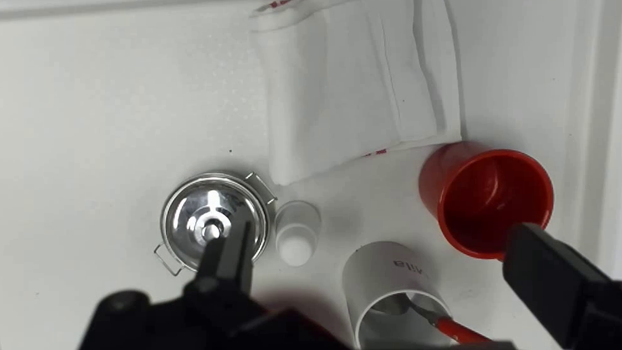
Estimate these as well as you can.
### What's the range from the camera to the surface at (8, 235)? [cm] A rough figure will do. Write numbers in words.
forty-five centimetres

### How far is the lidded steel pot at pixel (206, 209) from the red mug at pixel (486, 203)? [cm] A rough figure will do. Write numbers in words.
twenty-six centimetres

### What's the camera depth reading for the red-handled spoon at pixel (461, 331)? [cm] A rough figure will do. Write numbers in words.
thirty-seven centimetres

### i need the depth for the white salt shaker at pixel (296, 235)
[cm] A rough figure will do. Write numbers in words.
thirty-nine centimetres

